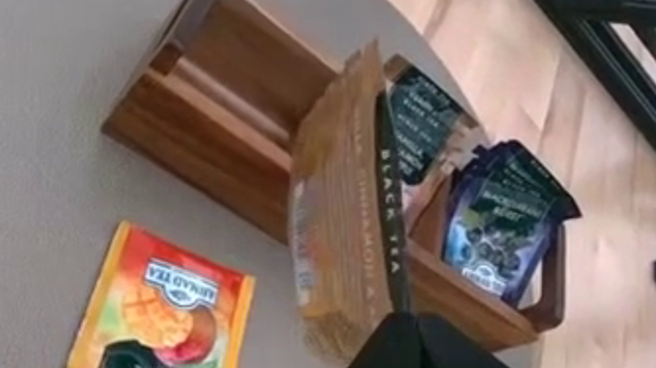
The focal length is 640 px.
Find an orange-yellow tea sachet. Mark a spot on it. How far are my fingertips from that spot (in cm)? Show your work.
Where the fingertips would meet: at (416, 347), depth: about 11.0 cm
Orange-yellow tea sachet: at (152, 359), depth: about 25.1 cm
Ahead = object depth - fingertip depth = 25.1 - 11.0 = 14.1 cm
Right of the fingertips: about -9.1 cm
Down from the fingertips: about 3.0 cm
Distance = sqrt(ahead^2 + right^2 + down^2) = sqrt(14.1^2 + (-9.1)^2 + 3.0^2) = 17.0 cm
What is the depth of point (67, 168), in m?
0.260
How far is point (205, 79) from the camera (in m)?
0.314
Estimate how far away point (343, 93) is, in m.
0.123
